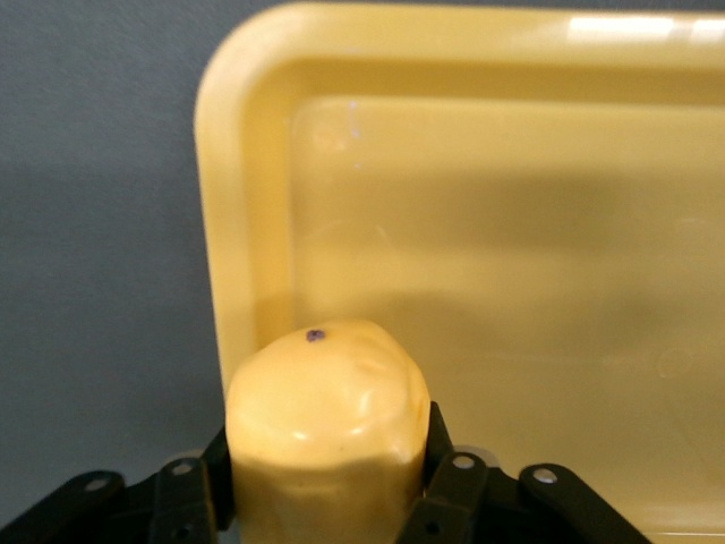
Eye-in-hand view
Input: Depth reading at the potato seen at (x=326, y=436) (cm)? Number only.
Output: 11.2
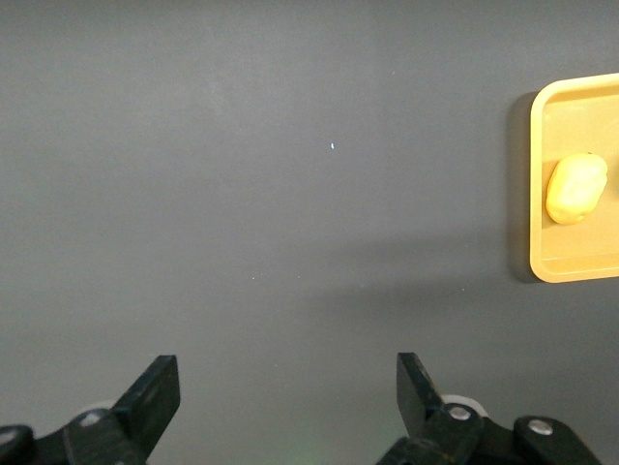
Input: Depth reading at the potato seen at (x=577, y=189) (cm)? Number only.
Output: 45.6
